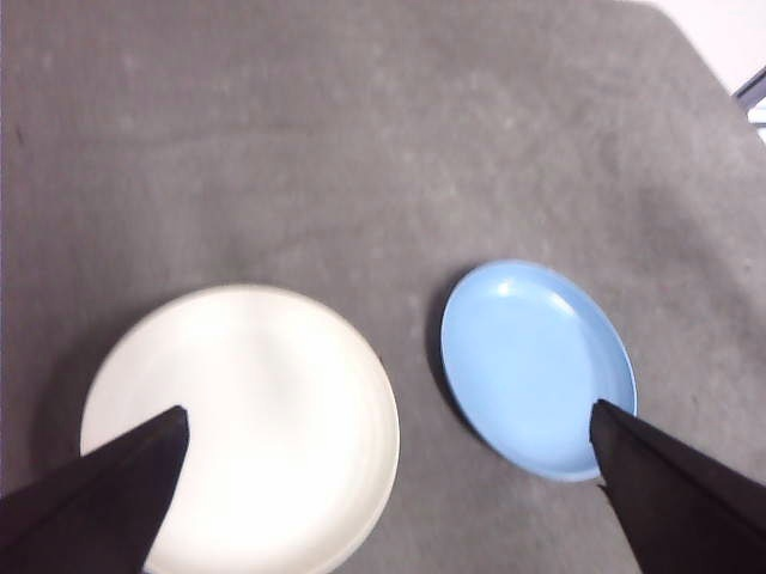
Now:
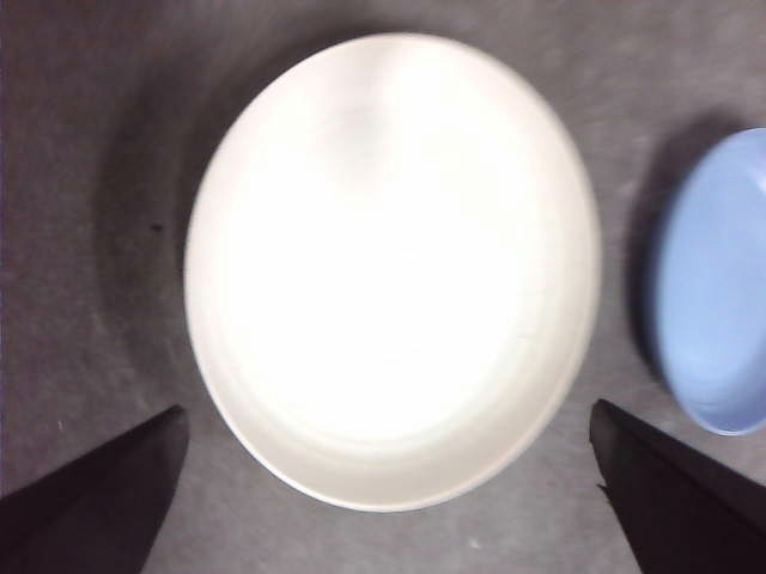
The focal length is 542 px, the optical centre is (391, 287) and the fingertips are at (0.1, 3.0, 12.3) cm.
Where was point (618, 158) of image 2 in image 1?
[399, 315]
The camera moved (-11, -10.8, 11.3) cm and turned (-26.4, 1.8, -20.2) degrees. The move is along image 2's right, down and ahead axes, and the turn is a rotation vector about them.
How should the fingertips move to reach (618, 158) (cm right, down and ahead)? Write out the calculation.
Match in image 1: (399, 315)
Lens distortion: small
Corrected for the turn = (399, 315) rotated by (26.4, -1.8, 20.2) degrees = (418, 56)
Disparity in x = 418 - 618 = -200 px
Pixels from centre = 418 - 391 = 27 px
Depth = (focal length · move right - pixels from centre · move ahead) / disparity = (542 · (-11) - 27 · 11.3) / (-200) = (-5962 - 305.1) / (-200) = -6267.1 / (-200) = 31.3 cm
Right of the camera = (x - centre x) · depth / focal length = (618 - 391) · 31.3 / 542 = 13.1 cm
Down from the camera = (y - centre y) · depth / focal length = (158 - 287) · 31.3 / 542 = -7.4 cm
From the fingertips = (right, down, depth) - fingertips = (13.1, -7.4, 31.3) - (0.1, 3.0, 12.3) = (13.0, -10.4, 19.0) cm
Between the fingers? no
